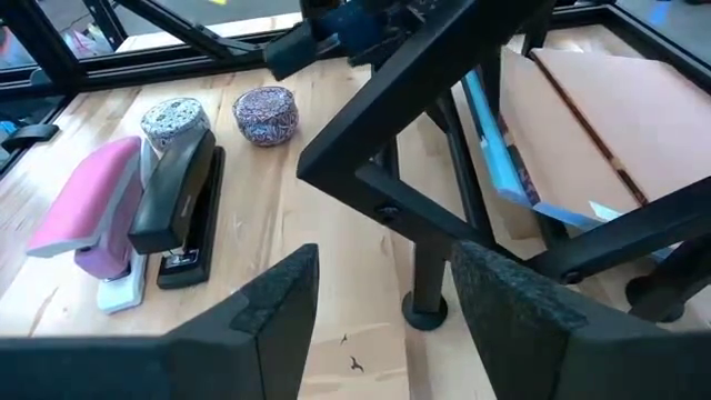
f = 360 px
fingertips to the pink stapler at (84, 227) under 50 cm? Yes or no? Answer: yes
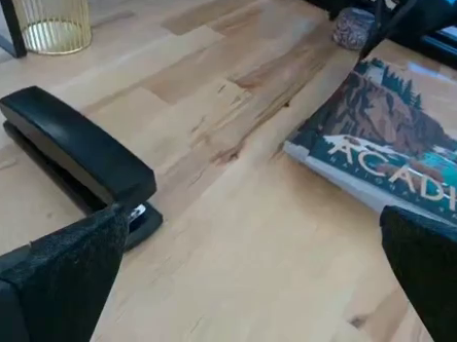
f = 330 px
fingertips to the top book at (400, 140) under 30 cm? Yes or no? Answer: yes
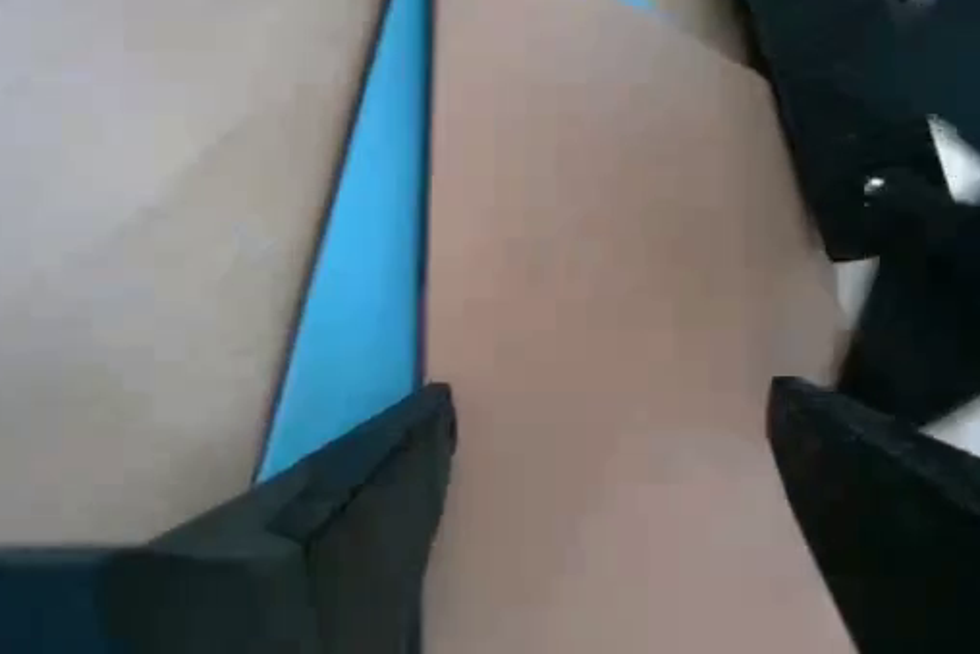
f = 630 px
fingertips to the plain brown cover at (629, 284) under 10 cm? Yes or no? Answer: yes
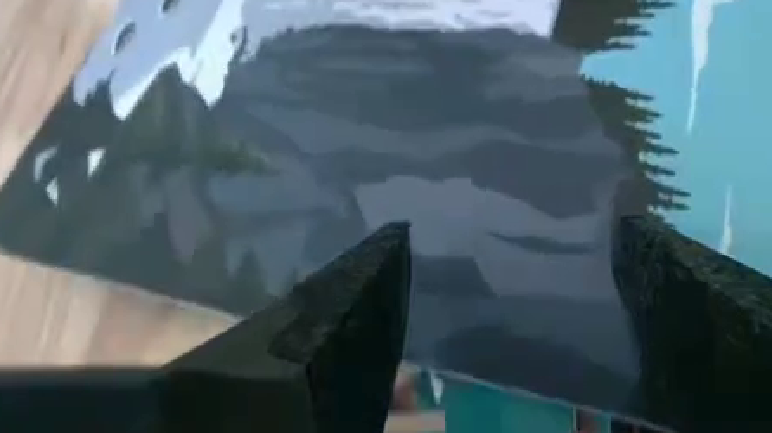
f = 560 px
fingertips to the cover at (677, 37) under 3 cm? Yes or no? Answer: no
